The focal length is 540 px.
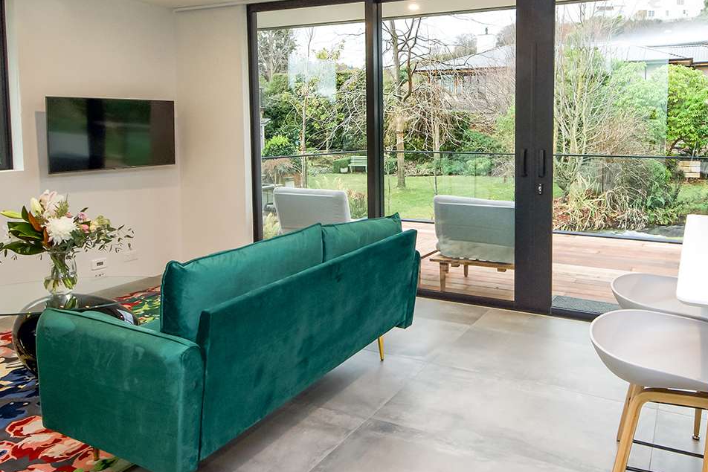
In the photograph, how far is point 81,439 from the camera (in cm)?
251

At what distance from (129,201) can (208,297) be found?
3364 millimetres

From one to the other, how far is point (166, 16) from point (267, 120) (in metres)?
1.40

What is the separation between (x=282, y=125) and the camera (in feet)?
16.7

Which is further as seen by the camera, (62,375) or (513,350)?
(513,350)

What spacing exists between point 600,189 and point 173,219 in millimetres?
4049

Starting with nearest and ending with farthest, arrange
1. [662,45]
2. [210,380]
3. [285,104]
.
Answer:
[210,380], [662,45], [285,104]

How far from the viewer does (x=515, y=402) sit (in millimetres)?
2780

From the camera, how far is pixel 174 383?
2124mm

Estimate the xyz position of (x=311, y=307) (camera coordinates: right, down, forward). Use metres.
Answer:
(-0.16, 0.30, 2.59)

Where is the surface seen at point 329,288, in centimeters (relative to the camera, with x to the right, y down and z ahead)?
(-8, 22, 267)

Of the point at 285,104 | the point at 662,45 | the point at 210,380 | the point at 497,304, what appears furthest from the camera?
the point at 285,104

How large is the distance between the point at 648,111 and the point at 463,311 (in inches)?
79.0

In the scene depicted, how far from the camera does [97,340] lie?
7.66 ft

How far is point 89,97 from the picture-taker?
481cm

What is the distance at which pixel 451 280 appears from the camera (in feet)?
14.6

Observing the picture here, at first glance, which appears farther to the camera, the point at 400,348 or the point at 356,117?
the point at 356,117

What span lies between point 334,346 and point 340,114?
243 centimetres

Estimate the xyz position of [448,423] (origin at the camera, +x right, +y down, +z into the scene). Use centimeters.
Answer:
(48, 87, 268)

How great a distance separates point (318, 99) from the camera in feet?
15.8

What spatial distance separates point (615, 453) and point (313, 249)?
64.9 inches

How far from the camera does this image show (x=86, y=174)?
4.94 m

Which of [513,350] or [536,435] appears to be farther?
[513,350]
